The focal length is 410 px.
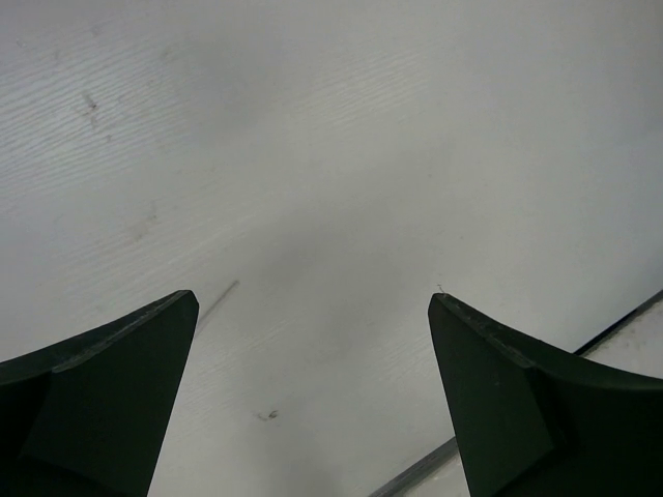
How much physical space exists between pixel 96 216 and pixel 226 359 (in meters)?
0.145

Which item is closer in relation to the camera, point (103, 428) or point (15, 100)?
point (103, 428)

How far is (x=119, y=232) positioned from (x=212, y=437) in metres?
0.184

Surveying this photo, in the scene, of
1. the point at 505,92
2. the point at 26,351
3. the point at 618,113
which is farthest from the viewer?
the point at 618,113

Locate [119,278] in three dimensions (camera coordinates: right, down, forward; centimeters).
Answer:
(-15.1, 1.7, 29.1)

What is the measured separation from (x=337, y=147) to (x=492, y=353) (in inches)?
10.07

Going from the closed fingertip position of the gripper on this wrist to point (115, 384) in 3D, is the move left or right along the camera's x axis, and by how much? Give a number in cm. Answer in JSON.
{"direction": "left", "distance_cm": 4.4}

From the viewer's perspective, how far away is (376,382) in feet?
1.240

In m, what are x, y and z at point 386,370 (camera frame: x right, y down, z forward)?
(0.055, 0.108, 0.379)

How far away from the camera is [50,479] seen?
0.074m

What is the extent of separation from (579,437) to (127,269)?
0.294m

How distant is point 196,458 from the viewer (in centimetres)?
33.6

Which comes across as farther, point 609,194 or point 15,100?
point 609,194

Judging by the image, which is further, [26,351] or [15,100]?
[26,351]

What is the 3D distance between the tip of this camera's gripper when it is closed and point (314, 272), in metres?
0.189

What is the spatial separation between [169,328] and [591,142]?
0.445 m

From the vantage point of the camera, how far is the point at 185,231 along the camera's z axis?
30.0cm

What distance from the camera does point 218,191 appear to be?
0.302 metres

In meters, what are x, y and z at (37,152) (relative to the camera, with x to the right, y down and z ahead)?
(-0.190, -0.067, 0.262)

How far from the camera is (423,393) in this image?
39.7 cm

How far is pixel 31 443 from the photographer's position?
0.221 ft

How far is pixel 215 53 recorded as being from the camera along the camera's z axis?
0.933ft

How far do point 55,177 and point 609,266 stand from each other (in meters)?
0.533

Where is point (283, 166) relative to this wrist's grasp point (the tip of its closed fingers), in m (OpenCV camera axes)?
(-0.029, -0.086, 0.165)

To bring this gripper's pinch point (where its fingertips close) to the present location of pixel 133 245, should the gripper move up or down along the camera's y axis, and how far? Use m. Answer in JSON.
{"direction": "up", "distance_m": 0.023}

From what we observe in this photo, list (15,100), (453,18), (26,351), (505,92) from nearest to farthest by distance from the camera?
(15,100)
(26,351)
(453,18)
(505,92)

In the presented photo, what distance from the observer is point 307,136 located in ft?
1.036
